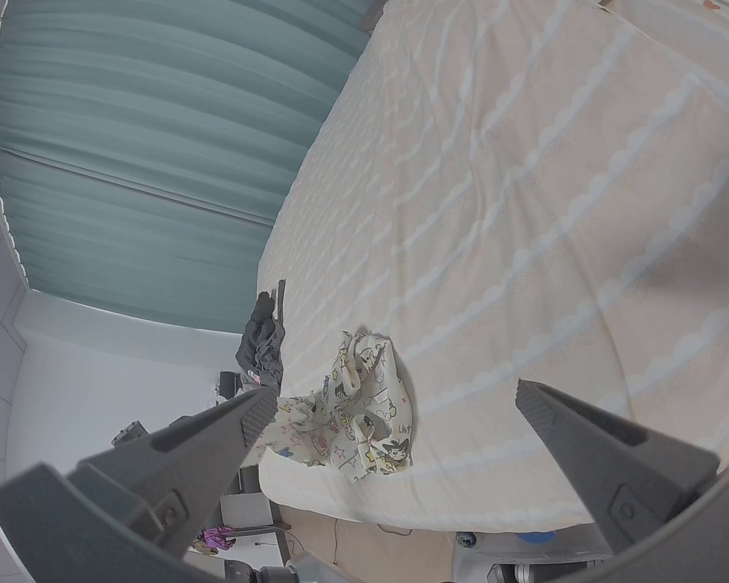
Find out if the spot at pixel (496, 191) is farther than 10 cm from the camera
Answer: Yes
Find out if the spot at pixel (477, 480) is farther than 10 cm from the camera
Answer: Yes
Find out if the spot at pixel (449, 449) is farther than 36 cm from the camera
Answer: No
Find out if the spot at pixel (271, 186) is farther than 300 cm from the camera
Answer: No
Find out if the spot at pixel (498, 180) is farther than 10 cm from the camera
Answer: Yes
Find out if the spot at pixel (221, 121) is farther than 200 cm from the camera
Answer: No
